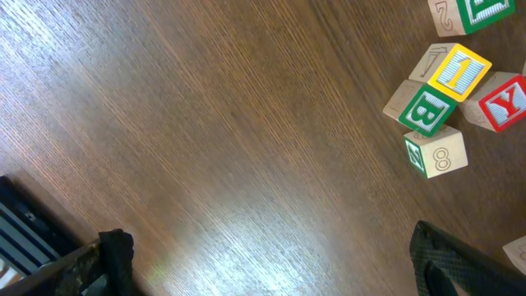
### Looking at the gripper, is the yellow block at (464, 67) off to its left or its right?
Going by the photo, right.

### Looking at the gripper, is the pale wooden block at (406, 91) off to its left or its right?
Going by the photo, right.

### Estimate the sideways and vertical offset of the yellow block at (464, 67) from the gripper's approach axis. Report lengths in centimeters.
The gripper should go 13.6 cm right and 4.4 cm up.

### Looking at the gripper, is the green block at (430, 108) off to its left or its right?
Going by the photo, right.

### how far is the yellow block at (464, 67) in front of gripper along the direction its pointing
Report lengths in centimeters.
About 11.3 cm along the axis.

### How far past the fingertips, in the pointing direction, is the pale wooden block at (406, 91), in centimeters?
It's 12.8 cm.

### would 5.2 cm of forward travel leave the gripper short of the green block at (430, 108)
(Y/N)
Y

